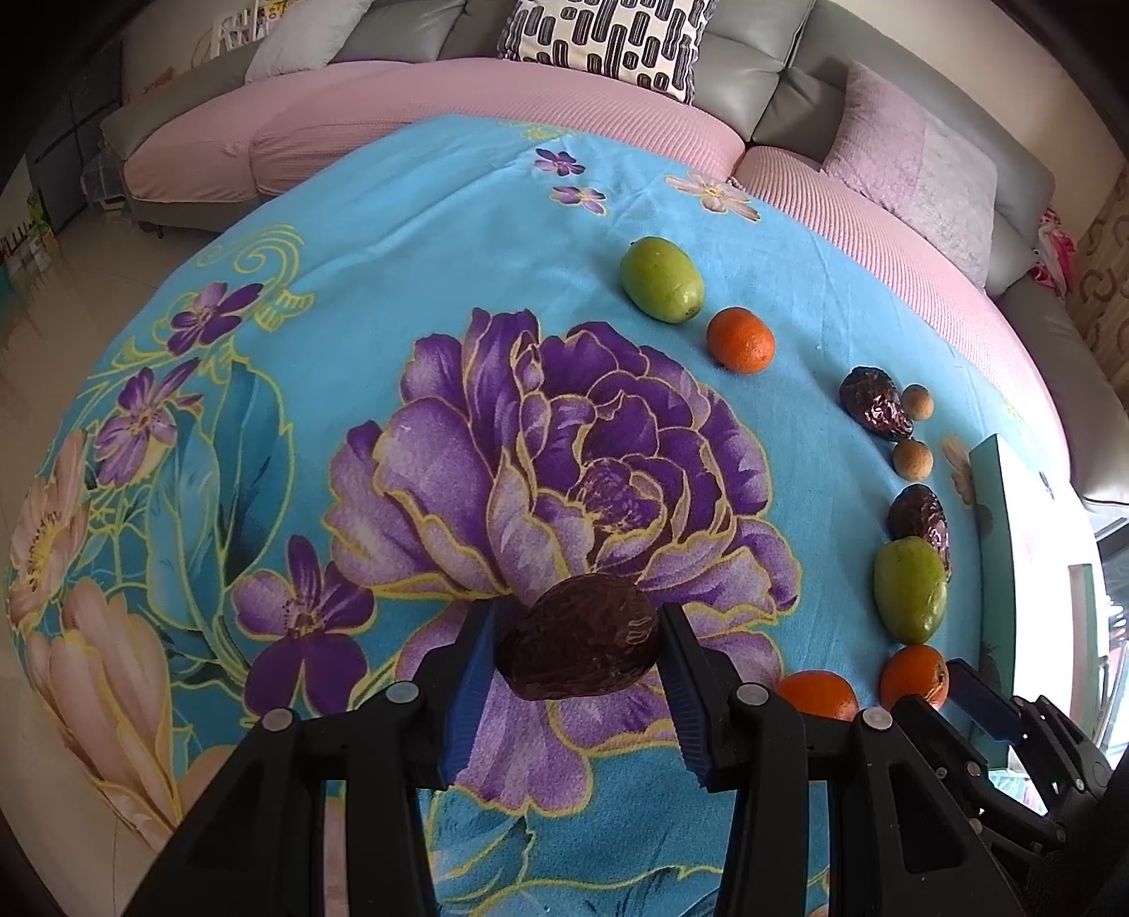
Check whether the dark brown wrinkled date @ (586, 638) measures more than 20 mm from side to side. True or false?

true

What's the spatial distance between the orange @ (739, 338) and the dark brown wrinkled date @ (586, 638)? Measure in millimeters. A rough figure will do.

In the real scene, the orange @ (739, 338) and the dark brown wrinkled date @ (586, 638) are separated by 152 mm, point to point.

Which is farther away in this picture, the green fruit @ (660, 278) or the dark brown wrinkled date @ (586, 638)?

Given the green fruit @ (660, 278) and the dark brown wrinkled date @ (586, 638), the farther one from the lens is the green fruit.

